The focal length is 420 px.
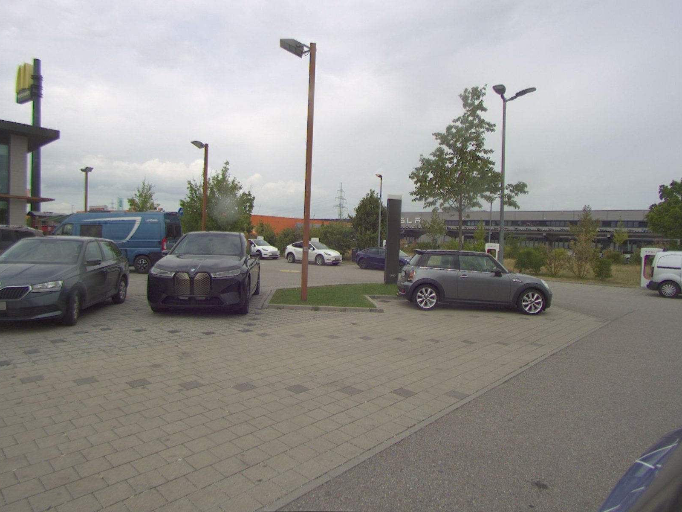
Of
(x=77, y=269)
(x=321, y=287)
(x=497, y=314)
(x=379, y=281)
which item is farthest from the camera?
(x=379, y=281)

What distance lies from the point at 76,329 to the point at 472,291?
27.0ft

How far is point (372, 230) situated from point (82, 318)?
26.9 metres

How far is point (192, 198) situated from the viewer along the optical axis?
2163 cm

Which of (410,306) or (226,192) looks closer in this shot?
(410,306)

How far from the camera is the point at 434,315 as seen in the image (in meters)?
9.33

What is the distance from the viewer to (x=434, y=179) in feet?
43.6

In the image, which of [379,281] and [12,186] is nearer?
[379,281]

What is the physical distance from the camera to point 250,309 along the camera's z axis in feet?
29.2

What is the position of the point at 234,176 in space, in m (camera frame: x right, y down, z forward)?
(-5.43, -3.86, 21.12)

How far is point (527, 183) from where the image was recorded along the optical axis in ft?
43.2

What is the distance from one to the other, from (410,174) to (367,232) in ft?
64.9

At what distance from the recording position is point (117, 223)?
54.9ft

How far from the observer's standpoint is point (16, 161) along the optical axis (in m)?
31.4

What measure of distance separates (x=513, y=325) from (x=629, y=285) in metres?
15.4

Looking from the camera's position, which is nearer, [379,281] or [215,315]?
[215,315]

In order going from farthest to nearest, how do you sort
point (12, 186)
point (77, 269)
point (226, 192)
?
1. point (12, 186)
2. point (226, 192)
3. point (77, 269)

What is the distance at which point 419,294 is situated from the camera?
403 inches

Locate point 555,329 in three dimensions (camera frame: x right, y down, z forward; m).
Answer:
(4.09, 1.35, 8.46)

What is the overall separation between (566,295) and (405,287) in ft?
23.1

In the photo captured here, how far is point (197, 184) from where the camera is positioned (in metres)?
22.8

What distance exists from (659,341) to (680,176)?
73.1ft

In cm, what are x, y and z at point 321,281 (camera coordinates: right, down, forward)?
(-74, 91, 1584)
